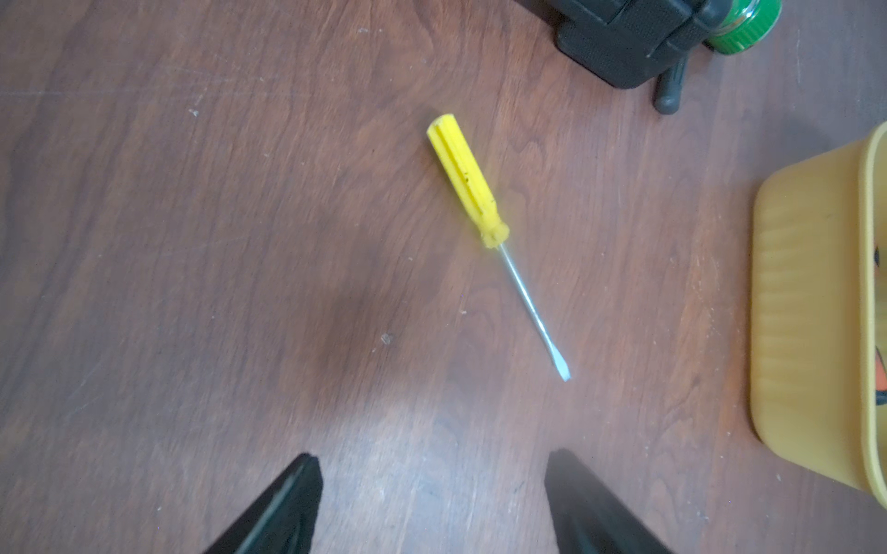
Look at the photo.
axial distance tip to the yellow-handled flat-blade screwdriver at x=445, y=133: 113 mm.
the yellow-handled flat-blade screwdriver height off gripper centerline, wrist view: Up: 80 mm.
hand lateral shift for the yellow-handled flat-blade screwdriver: Right: 4 mm.
